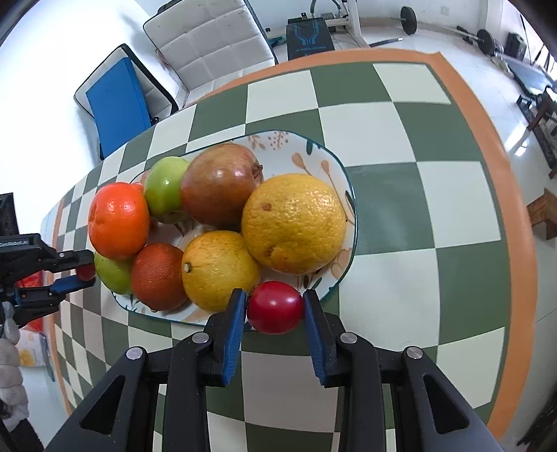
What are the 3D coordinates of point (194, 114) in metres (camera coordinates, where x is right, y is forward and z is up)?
(-0.113, 0.262, 0.154)

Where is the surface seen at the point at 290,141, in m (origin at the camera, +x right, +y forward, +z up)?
(0.010, 0.171, 0.068)

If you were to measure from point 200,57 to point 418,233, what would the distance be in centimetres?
95.2

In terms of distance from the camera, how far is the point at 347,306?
0.150 m

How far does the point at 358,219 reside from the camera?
0.164 m

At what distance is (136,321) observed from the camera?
20.4cm

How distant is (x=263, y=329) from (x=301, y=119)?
0.626 feet

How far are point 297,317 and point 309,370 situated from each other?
0.069 metres

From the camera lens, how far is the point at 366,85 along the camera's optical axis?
0.195m

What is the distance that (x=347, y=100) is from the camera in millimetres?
197

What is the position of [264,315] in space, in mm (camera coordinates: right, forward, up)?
(-7, 109, -46)

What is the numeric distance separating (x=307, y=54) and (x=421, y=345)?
142.1cm

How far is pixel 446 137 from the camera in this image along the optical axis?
0.511 feet

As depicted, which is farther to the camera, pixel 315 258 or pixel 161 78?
pixel 161 78

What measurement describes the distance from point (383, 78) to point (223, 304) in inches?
10.71

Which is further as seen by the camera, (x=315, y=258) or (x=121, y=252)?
(x=121, y=252)

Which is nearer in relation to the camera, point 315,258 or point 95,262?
point 315,258

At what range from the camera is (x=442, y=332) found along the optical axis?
0.394 feet

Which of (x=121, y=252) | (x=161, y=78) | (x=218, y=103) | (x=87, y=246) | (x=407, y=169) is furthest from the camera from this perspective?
(x=161, y=78)

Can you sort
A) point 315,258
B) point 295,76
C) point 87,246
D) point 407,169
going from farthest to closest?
point 87,246 → point 295,76 → point 407,169 → point 315,258

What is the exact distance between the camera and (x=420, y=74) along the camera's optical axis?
18.0 centimetres

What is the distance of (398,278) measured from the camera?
0.144 meters

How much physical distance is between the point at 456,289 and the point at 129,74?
1.053m
